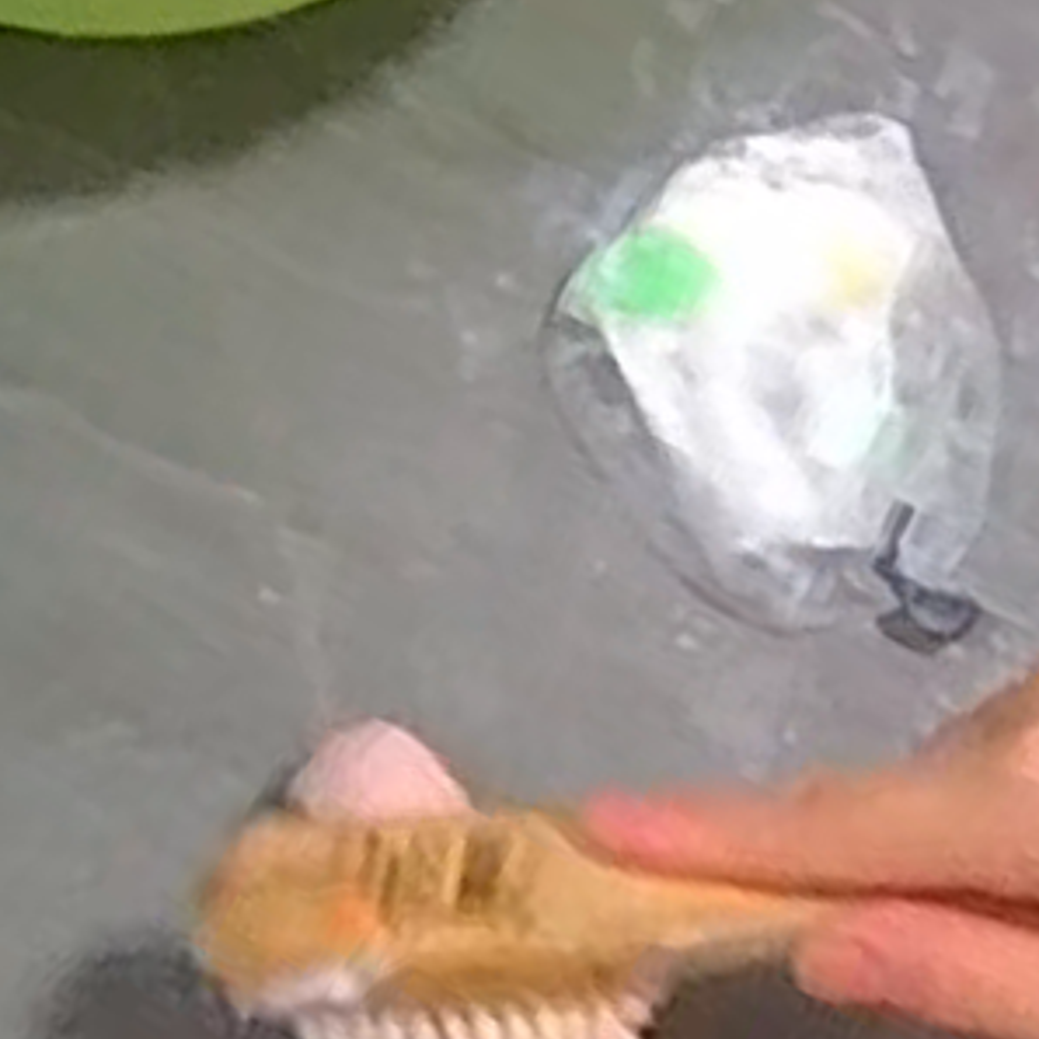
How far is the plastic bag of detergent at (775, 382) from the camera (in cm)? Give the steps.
Edge pixels: (782, 126), (782, 631)
Physical size ≈ 13.2 cm
Size in the image = 631 - 126 = 505 px
Focal length ≈ 2320 px
Distance = focal length × physical size / size in the image = 2320 × 13.2 / 505 = 60.6 cm
